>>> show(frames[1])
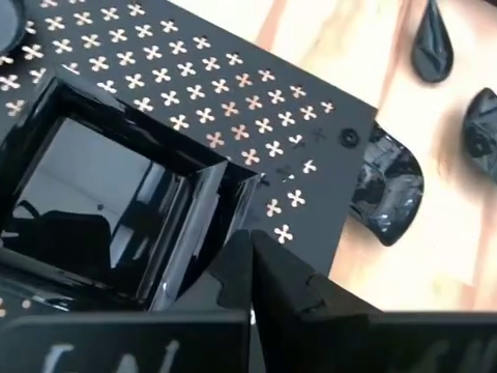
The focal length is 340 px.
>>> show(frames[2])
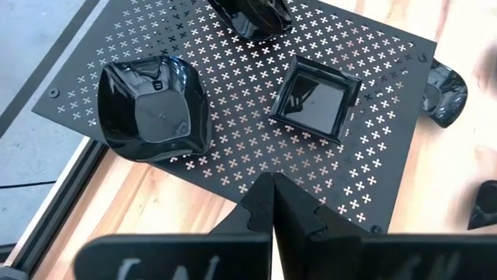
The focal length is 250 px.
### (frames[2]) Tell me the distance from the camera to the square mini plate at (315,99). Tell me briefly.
Roughly 217 mm from the viewpoint.

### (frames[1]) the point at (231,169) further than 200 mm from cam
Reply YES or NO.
NO

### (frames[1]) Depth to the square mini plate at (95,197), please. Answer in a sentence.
Its depth is about 124 mm.

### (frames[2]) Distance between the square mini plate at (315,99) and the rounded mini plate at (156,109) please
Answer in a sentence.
They're about 138 mm apart.

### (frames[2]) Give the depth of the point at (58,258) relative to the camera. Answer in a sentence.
The depth is 313 mm.

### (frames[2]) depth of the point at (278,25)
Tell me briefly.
About 233 mm.

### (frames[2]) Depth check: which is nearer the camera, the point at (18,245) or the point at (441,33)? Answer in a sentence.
That would be the point at (18,245).

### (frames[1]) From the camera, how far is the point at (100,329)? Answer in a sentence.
The point at (100,329) sits about 33 mm away.

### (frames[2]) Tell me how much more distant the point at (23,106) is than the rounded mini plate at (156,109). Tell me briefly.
Just about 1043 mm.

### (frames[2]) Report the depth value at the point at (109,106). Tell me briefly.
Somewhere near 198 mm.

